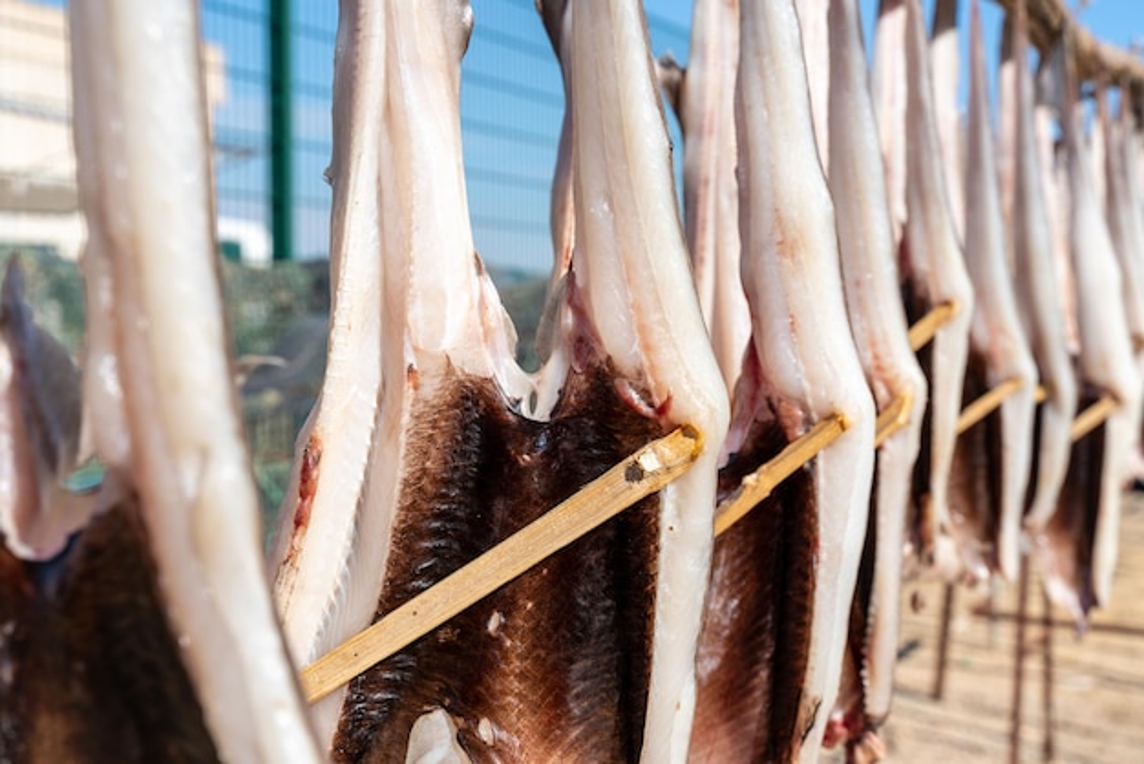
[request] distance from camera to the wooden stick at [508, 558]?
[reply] Approximately 797 mm.
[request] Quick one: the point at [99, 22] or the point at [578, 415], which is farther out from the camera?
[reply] Farther: the point at [578, 415]
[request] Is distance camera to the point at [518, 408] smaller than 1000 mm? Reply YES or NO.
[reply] YES.
